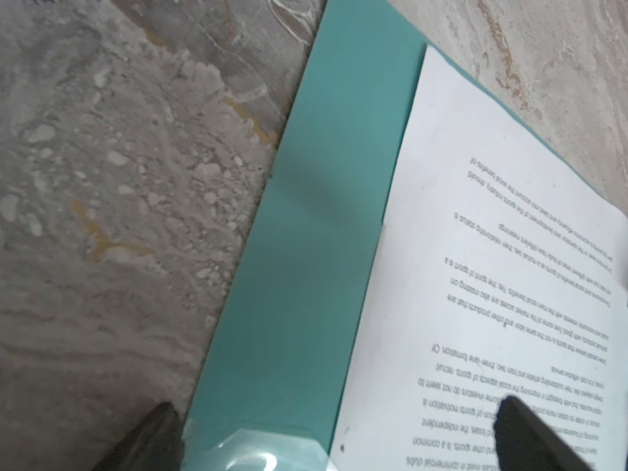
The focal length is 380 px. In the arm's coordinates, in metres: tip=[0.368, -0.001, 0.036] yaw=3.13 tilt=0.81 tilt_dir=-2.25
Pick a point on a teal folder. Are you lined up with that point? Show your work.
Teal folder: at (274, 373)
Going straight down, the gripper lands at: (286, 394)
Gap right in the picture ≈ -0.004 m
Gap up in the picture ≈ 0.006 m
Picture right, in the arm's axes = (cos(yaw), sin(yaw)) = (cos(3.13), sin(3.13)) = (-1.000, 0.012)
Picture up, in the arm's axes = (-sin(yaw), cos(yaw)) = (-0.012, -1.000)
Move = gap right × picture right + gap up × picture up = -0.004 × (-1.000, 0.012) + 0.006 × (-0.012, -1.000) = (0.004, -0.006) m
Goal = tip + move = (0.368, -0.001) + (0.004, -0.006) = (0.372, -0.007) m
Length of the move = √(0.004² + (-0.006)²) = 0.007 m
Lined up (within 0.02 m)? 0.007 < 0.02, so yes
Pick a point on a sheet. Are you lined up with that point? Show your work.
Sheet: at (497, 304)
Going straight down, the gripper lands at: (286, 394)
Gap right in the picture ≈ 0.105 m
Gap up in the picture ≈ 0.018 m
Picture right, in the arm's axes = (cos(yaw), sin(yaw)) = (cos(3.13), sin(3.13)) = (-1.000, 0.012)
Picture up, in the arm's axes = (-sin(yaw), cos(yaw)) = (-0.012, -1.000)
Move = gap right × picture right + gap up × picture up = 0.105 × (-1.000, 0.012) + 0.018 × (-0.012, -1.000) = (-0.105, -0.017) m
Goal = tip + move = (0.368, -0.001) + (-0.105, -0.017) = (0.263, -0.018) m
Length of the move = √((-0.105)² + (-0.017)²) = 0.106 m
Lined up (within 0.02 m)? 0.106 ≥ 0.02, so no
